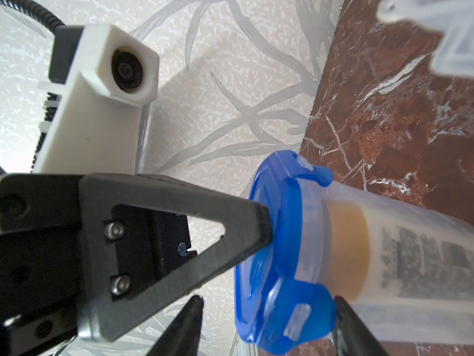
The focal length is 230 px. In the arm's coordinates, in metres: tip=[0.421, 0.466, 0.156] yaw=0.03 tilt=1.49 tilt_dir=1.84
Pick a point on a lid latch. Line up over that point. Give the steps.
Lid latch: pixel (301, 315)
Going straight down, the gripper lands at: (371, 321)
Offset right in the picture ≈ 0.013 m (as if seen from straight overhead; perspective puts the point's pixel left of the landing spot)
Offset up in the picture ≈ -0.007 m (as if seen from straight overhead; perspective puts the point's pixel above the landing spot)
Picture right, in the arm's axes = (cos(yaw), sin(yaw)) = (cos(0.03), sin(0.03)) = (1.000, 0.030)
Picture up, in the arm's axes = (-sin(yaw), cos(yaw)) = (-0.030, 1.000)
Move = offset right × picture right + offset up × picture up = 0.013 × (1.000, 0.030) + (-0.007) × (-0.030, 1.000) = (0.013, -0.007) m
Goal = tip + move = (0.421, 0.466) + (0.013, -0.007) = (0.434, 0.459) m
Length of the move = √(0.013² + (-0.007)²) = 0.015 m
Lined up before the move (within 0.02 m)? 0.015 < 0.02, so yes
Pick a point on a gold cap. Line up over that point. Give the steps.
Gold cap: pixel (350, 254)
Going straight down, the gripper lands at: (371, 321)
Offset right in the picture ≈ 0.026 m (as if seen from straight overhead; perspective puts the point's pixel left of the landing spot)
Offset up in the picture ≈ 0.012 m
Picture right, in the arm's axes = (cos(yaw), sin(yaw)) = (cos(0.03), sin(0.03)) = (1.000, 0.030)
Picture up, in the arm's axes = (-sin(yaw), cos(yaw)) = (-0.030, 1.000)
Move = offset right × picture right + offset up × picture up = 0.026 × (1.000, 0.030) + 0.012 × (-0.030, 1.000) = (0.026, 0.013) m
Goal = tip + move = (0.421, 0.466) + (0.026, 0.013) = (0.447, 0.479) m
Length of the move = √(0.026² + 0.013²) = 0.029 m
Lined up before the move (within 0.02 m)? 0.029 ≥ 0.02, so no
